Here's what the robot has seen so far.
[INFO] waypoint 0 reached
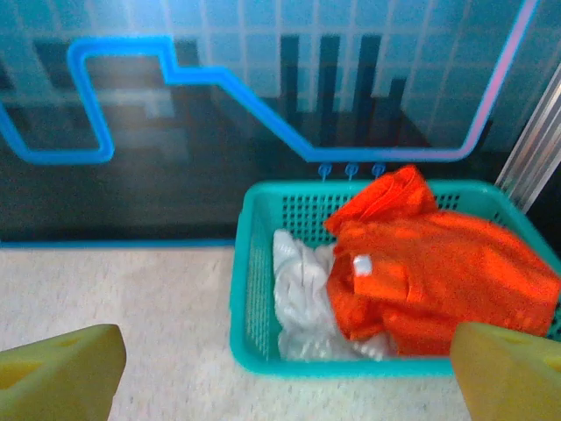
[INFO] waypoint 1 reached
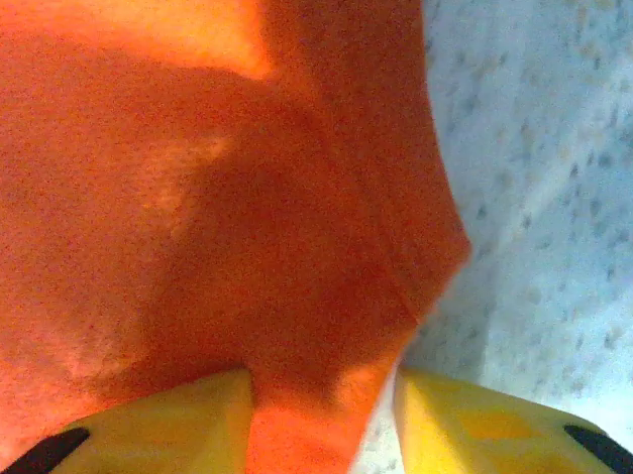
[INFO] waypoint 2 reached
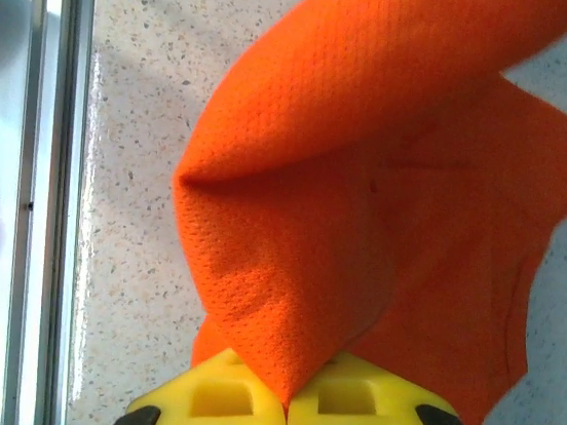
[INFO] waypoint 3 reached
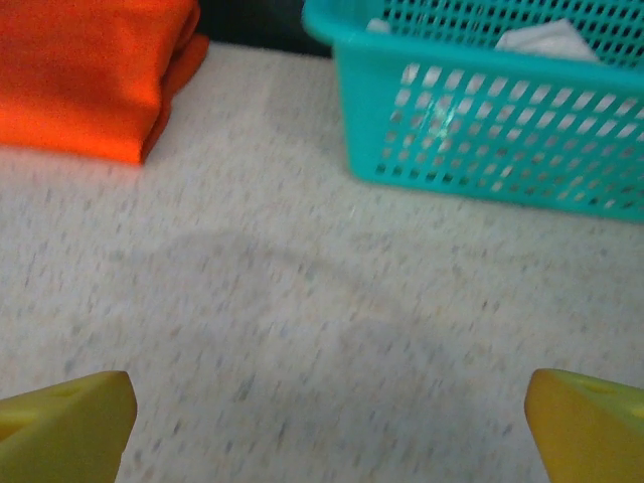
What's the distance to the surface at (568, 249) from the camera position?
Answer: 9.6in.
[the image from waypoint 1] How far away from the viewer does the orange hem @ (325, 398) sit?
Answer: 3.4in.
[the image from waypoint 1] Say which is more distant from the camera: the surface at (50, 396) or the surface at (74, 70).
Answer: The surface at (50, 396).
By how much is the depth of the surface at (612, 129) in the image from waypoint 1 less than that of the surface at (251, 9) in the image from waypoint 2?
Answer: 8.5in.
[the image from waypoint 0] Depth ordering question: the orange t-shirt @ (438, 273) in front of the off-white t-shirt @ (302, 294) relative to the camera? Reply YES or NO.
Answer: YES.
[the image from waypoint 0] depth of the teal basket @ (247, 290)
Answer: 13.9in.
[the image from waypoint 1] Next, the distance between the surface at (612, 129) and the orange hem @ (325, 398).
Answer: 3.0in.
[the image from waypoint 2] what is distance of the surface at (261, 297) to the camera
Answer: 2.8in.
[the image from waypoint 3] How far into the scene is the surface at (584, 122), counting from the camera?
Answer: 8.1in.
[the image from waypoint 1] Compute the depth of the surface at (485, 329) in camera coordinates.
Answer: 3.3in.
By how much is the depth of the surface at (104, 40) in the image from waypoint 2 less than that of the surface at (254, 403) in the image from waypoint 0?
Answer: 4.0in.
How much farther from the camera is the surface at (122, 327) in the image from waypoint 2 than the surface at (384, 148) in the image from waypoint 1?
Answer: 7.4in.
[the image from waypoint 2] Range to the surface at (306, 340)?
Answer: 2.8in.
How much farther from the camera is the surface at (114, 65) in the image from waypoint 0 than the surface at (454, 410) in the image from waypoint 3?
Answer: 7.9in.
